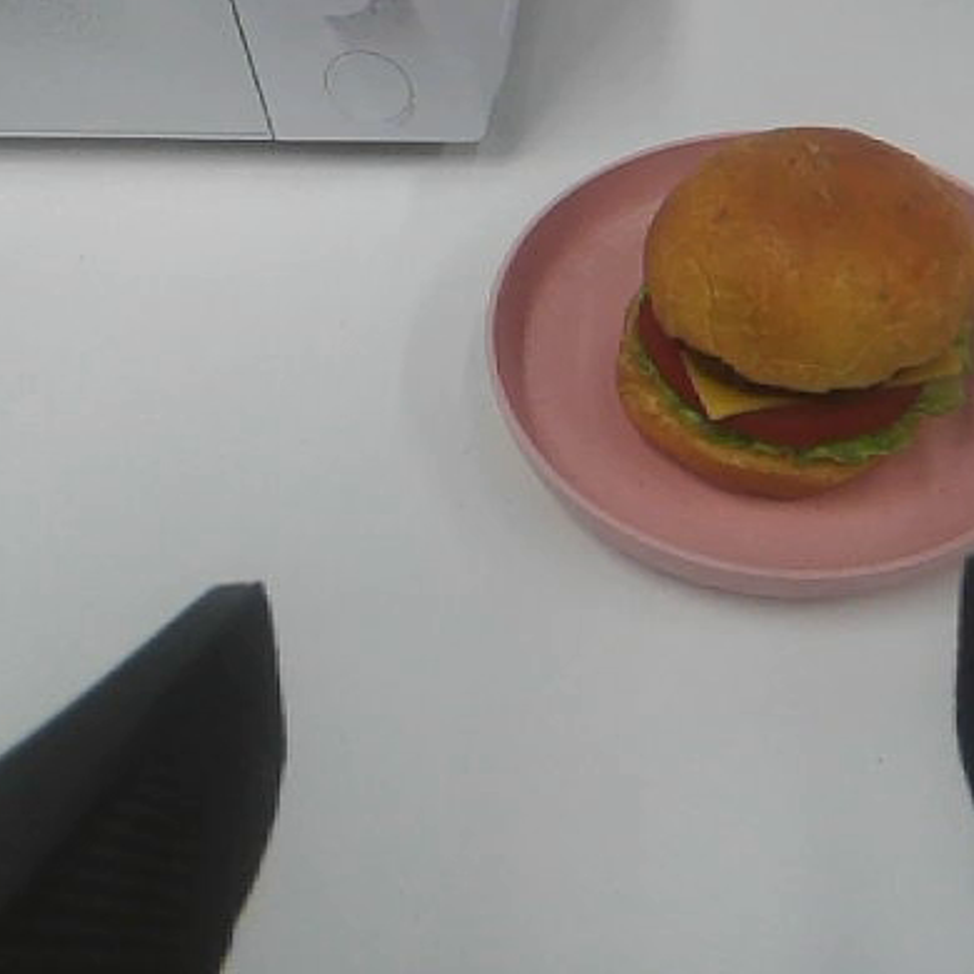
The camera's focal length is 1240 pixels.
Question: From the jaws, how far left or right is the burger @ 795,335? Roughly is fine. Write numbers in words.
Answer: six centimetres right

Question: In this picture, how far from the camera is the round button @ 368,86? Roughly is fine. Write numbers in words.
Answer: fifty-one centimetres

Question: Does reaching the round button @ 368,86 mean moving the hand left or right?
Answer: left

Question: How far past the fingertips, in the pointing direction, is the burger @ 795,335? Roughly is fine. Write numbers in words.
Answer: twenty-four centimetres

